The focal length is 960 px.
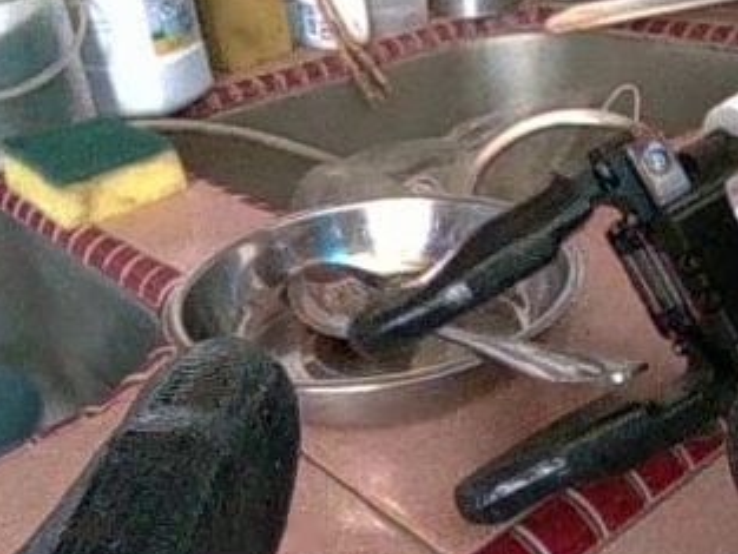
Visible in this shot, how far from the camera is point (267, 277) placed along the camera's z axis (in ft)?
1.21

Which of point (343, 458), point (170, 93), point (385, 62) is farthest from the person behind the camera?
point (385, 62)

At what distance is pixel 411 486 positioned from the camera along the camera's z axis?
0.27 meters

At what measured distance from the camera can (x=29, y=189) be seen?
0.52m

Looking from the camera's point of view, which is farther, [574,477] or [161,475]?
[574,477]

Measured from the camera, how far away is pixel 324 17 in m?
0.77

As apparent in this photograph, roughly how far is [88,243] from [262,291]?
15.9 cm

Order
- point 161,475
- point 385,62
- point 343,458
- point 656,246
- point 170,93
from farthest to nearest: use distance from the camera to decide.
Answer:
point 385,62 → point 170,93 → point 343,458 → point 656,246 → point 161,475

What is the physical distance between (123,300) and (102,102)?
24.9cm

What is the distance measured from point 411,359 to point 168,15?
41.7 centimetres

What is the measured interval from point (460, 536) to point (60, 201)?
317mm

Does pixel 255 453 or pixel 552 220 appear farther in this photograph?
pixel 552 220

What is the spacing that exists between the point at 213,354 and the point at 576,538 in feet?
0.59

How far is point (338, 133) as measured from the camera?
0.76 m

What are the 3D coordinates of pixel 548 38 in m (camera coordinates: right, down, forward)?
(0.152, -0.201, 0.802)

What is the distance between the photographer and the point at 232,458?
80mm

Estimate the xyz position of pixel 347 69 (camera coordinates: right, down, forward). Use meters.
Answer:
(-0.016, -0.164, 0.762)

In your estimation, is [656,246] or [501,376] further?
[501,376]

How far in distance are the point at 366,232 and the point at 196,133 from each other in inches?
12.15

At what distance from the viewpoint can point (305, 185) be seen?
660 millimetres

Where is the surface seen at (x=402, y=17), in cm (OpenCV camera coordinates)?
(2.8, -21.8, 81.0)

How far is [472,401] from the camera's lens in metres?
0.30

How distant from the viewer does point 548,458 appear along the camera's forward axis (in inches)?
9.50
